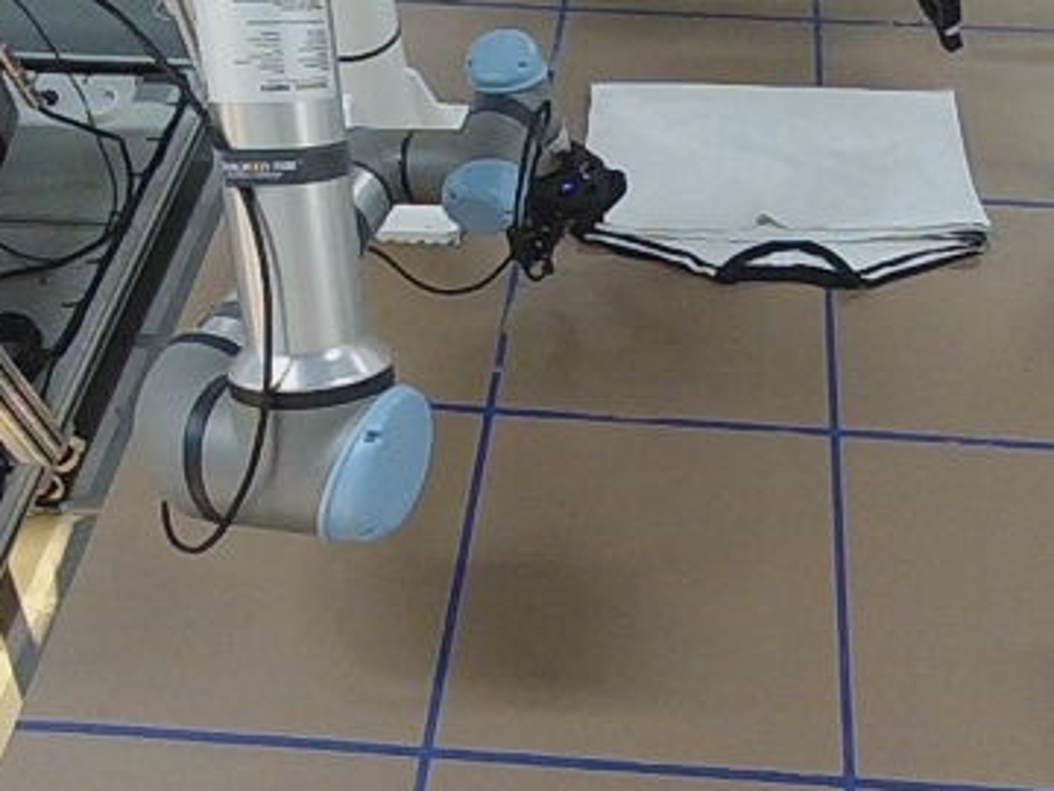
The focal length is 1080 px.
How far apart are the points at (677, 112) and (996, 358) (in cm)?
58.7
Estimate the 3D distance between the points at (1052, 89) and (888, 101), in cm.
25.7
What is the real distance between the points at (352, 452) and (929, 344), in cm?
80.8
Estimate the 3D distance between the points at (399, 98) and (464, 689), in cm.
74.4
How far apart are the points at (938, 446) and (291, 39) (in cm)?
83.1
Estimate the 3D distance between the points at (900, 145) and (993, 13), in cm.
39.0
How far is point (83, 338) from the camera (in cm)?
226.1
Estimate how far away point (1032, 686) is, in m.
1.063
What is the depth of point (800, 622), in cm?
110.2
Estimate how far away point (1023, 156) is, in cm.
151.4
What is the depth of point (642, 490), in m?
1.191
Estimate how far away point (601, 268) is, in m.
1.390
